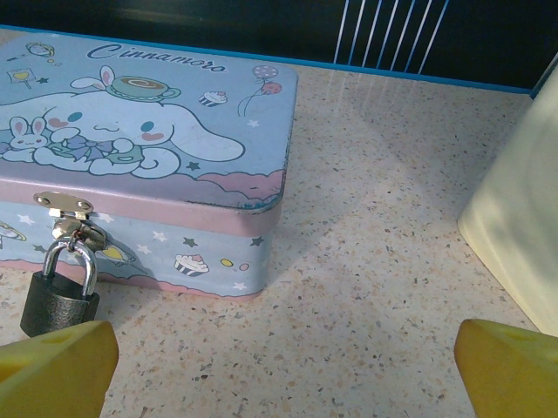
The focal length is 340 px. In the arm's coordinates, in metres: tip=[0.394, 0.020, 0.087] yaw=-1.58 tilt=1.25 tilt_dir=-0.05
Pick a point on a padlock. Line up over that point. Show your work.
Padlock: pixel (58, 304)
Spot straight below the gripper: (265, 416)
Gap right in the image ≈ -0.093 m
Gap up in the image ≈ 0.034 m
Image right, in the arm's axes = (cos(yaw), sin(yaw)) = (cos(-1.58), sin(-1.58)) = (-0.009, -1.000)
Image up, in the arm's axes = (-sin(yaw), cos(yaw)) = (1.000, -0.009)
Move = gap right × image right + gap up × image up = -0.093 × (-0.009, -1.000) + 0.034 × (1.000, -0.009) = (0.035, 0.093) m
New position = tip + move = (0.394, 0.020) + (0.035, 0.093) = (0.429, 0.113) m
Length of the move = √(0.035² + 0.093²) = 0.099 m
Already lined up (within 0.02 m)? 0.099 ≥ 0.02, so no
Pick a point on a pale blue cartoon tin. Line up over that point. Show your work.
Pale blue cartoon tin: pixel (171, 138)
Spot straight below the gripper: (265, 416)
Gap right in the image ≈ -0.052 m
Gap up in the image ≈ 0.092 m
Image right, in the arm's axes = (cos(yaw), sin(yaw)) = (cos(-1.58), sin(-1.58)) = (-0.009, -1.000)
Image up, in the arm's axes = (-sin(yaw), cos(yaw)) = (1.000, -0.009)
Move = gap right × image right + gap up × image up = -0.052 × (-0.009, -1.000) + 0.092 × (1.000, -0.009) = (0.092, 0.051) m
New position = tip + move = (0.394, 0.020) + (0.092, 0.051) = (0.486, 0.071) m
Length of the move = √(0.092² + 0.051²) = 0.105 m
Already lined up (within 0.02 m)? 0.105 ≥ 0.02, so no
